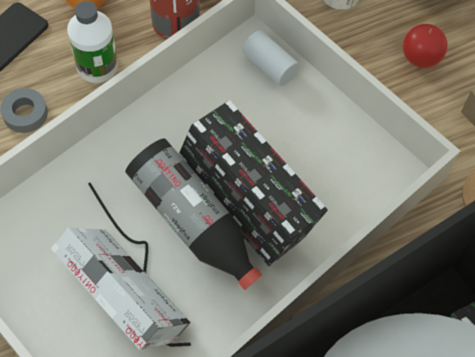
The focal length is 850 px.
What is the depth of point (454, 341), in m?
0.932
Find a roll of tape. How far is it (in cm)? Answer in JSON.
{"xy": [20, 100], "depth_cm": 123.5}
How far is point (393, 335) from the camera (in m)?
0.946
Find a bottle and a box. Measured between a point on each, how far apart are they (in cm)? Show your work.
Bottle: at (192, 210), depth ≈ 104.3 cm
Box: at (251, 181), depth ≈ 104.2 cm
Difference in the image plane ≈ 8.1 cm
Depth difference = 104.3 − 104.2 = 0.1 cm
Straight-line distance = √(difference in the image plane² + depth difference²) = √(8.1² + 0.1²) = 8.1 cm
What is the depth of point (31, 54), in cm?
128.8
